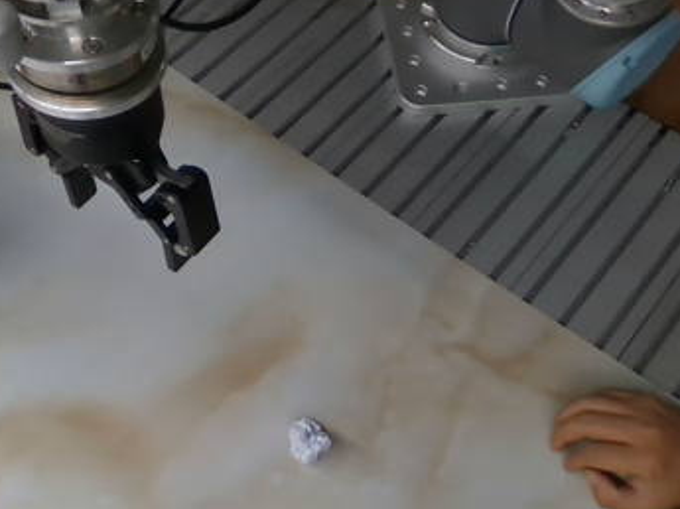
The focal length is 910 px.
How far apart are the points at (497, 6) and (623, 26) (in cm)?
14.2
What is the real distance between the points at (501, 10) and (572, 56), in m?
0.093
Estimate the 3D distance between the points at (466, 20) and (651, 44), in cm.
20.8
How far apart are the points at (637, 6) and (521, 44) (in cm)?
13.5
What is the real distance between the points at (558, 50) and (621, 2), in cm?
8.5
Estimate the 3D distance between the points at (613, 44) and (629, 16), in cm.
3.1
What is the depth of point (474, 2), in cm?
94.7
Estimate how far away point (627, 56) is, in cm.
84.7
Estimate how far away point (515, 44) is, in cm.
93.9
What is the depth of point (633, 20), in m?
0.825
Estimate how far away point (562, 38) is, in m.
0.871
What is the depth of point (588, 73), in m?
0.877
